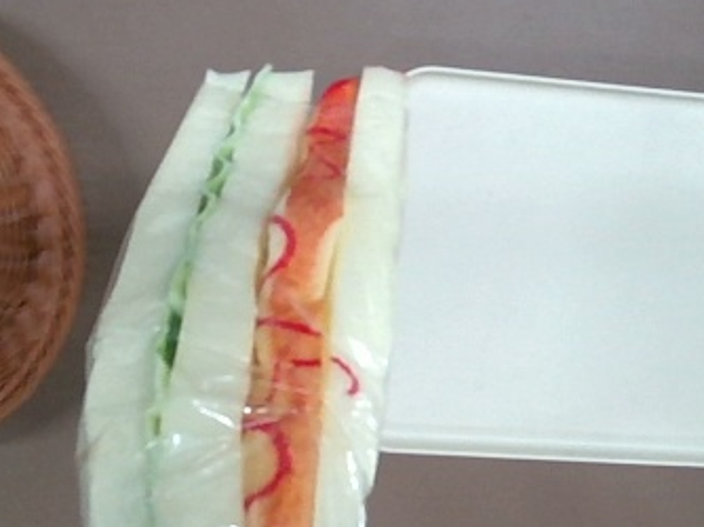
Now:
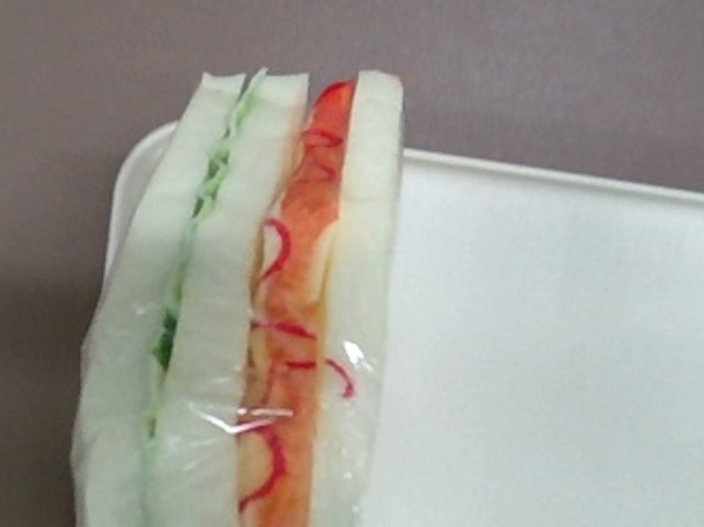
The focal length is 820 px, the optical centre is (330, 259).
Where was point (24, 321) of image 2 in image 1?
hidden
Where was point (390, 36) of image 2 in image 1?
out of view
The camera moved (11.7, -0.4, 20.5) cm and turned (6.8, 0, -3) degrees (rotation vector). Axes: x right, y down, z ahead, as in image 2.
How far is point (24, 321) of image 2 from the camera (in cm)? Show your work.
Match in image 1: hidden, so can't triangulate
Estimated depth ≈ 34.1 cm
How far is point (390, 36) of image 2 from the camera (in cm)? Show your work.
Match in image 1: out of view, so can't triangulate
Estimated depth ≈ 33.8 cm
